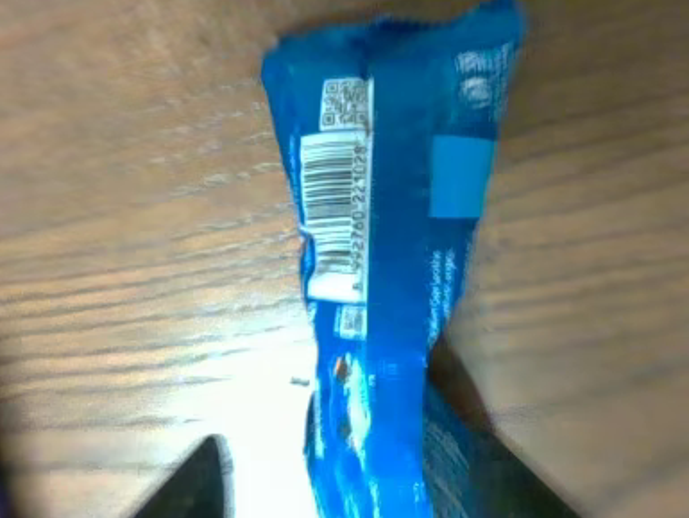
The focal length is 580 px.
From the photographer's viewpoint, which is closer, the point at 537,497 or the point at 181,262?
the point at 537,497

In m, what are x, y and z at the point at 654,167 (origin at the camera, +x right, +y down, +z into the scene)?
(0.078, -0.023, 0.147)

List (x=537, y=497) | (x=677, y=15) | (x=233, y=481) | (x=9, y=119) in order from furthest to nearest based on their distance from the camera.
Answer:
(x=233, y=481)
(x=9, y=119)
(x=677, y=15)
(x=537, y=497)

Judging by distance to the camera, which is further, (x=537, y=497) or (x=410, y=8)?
(x=410, y=8)

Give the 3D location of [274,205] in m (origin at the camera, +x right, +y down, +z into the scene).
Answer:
(-0.019, -0.015, 0.158)

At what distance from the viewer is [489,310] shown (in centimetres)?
15.9

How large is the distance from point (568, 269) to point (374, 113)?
7.8 centimetres

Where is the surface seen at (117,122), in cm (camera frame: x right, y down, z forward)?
(-6.2, -3.7, 15.8)

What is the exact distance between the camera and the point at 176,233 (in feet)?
0.534

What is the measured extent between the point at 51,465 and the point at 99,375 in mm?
38

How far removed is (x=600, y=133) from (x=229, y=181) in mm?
96

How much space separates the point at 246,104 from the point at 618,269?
10.7cm

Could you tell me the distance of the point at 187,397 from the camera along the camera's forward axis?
17.4 centimetres

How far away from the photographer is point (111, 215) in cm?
16.4

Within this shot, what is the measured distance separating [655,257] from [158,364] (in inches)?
5.59

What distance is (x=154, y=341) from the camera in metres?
0.171

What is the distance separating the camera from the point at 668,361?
158mm

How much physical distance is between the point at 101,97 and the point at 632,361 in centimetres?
16.1

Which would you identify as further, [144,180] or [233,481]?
[233,481]

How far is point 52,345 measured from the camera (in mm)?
174

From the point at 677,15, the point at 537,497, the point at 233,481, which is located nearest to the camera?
the point at 537,497

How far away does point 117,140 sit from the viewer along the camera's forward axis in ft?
0.521

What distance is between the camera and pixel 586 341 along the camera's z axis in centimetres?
15.9
